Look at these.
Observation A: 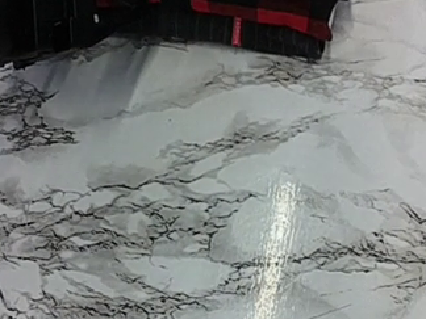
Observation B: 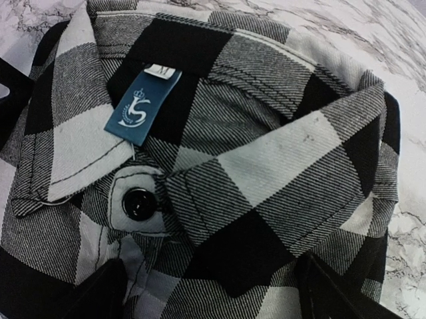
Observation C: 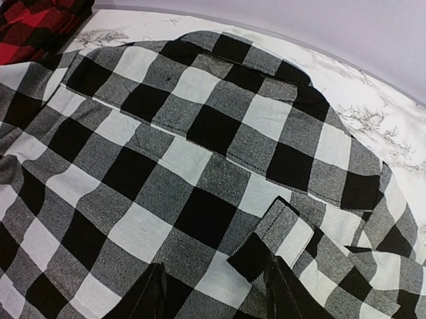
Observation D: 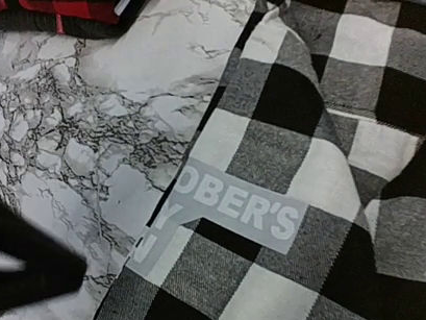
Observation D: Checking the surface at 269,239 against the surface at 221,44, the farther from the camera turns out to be the surface at 221,44.
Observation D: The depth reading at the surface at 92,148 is 266 millimetres.
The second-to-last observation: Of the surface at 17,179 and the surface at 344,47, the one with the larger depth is the surface at 344,47.
